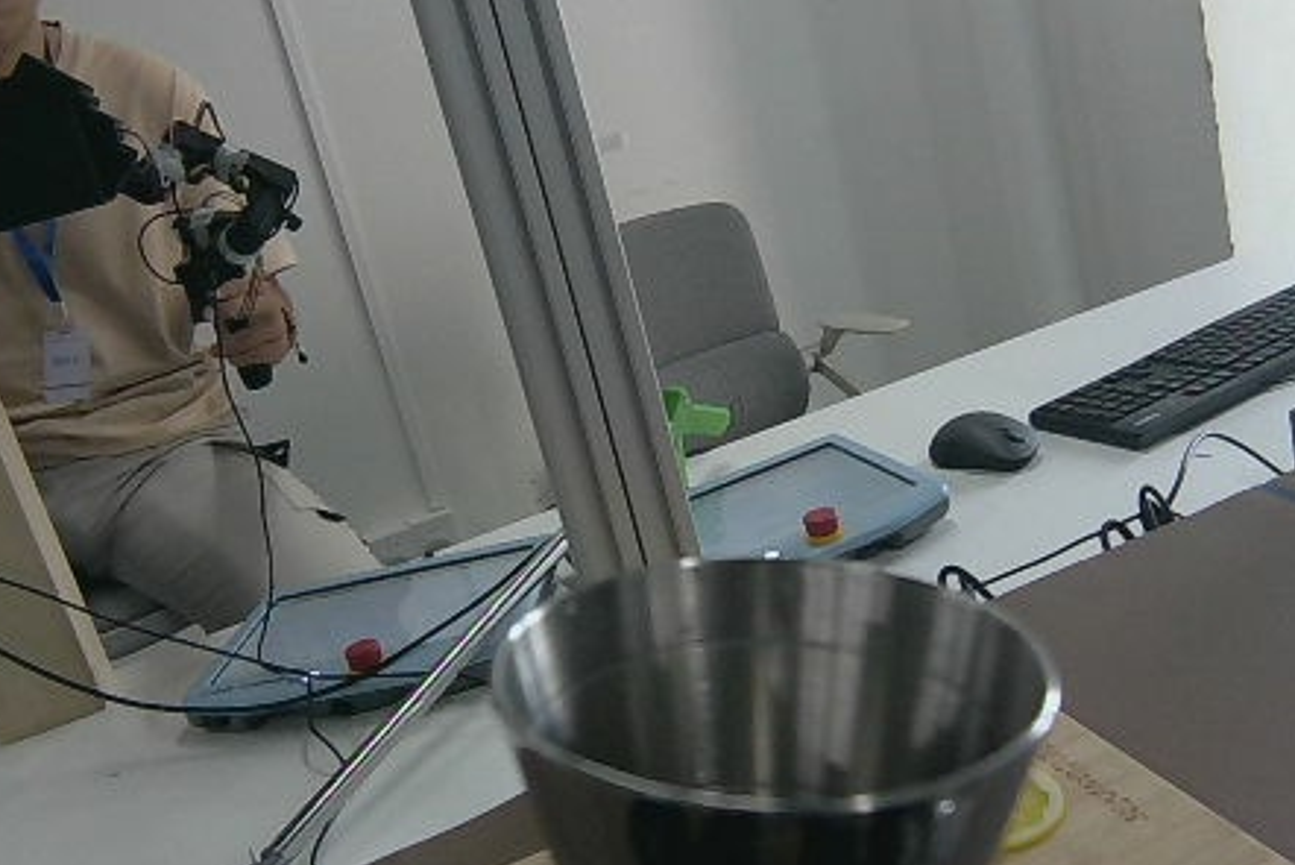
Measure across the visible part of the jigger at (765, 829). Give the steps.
Physical size ≈ 7.0 cm
Endpoints: (546, 829), (1000, 829)
Size in the image = 1000 - 546 = 454 px
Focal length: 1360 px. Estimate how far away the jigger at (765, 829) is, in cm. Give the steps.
Distance = focal length * physical size / size in the image = 1360 * 7.0 / 454 = 21.0 cm
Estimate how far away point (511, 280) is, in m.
0.637
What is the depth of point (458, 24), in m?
0.606
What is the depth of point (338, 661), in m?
1.123
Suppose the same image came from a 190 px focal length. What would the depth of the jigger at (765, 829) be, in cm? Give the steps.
Distance = focal length * physical size / size in the image = 190 * 7.0 / 454 = 2.9 cm
